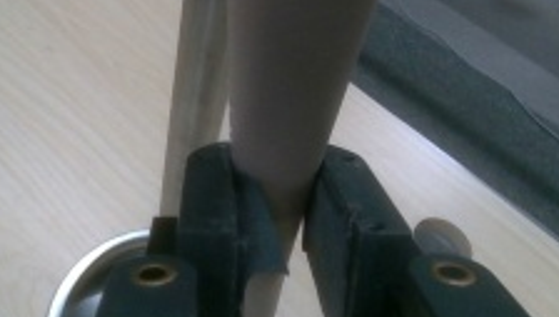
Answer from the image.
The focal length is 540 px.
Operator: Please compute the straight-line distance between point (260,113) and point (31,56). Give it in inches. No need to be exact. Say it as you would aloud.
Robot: Seventeen inches
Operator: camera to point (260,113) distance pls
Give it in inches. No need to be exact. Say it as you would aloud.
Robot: Three inches
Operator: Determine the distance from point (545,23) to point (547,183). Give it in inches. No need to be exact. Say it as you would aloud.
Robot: Twenty-four inches
